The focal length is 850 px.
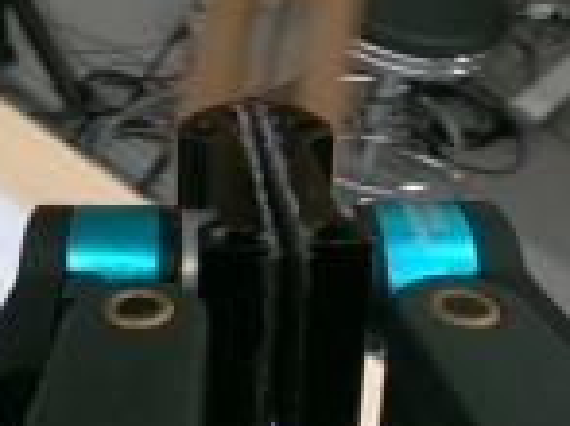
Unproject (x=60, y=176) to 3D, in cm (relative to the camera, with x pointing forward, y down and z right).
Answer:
(65.8, -2.9, -18.0)

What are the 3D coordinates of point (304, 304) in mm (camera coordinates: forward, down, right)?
(83, 9, 2)

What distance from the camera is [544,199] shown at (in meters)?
1.73

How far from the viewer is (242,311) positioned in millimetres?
83

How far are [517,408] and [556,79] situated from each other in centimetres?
194.1

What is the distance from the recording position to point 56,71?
63.98 inches

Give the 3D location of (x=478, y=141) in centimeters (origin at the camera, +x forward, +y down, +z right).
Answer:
(182.8, -15.4, 39.5)

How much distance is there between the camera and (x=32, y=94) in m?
1.73

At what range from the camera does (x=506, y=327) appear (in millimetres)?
71

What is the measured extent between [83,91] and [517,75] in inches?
39.23

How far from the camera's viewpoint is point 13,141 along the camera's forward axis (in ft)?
2.23

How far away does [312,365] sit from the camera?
0.09 m

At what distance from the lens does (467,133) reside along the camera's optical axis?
1809mm

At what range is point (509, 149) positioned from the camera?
5.980 ft
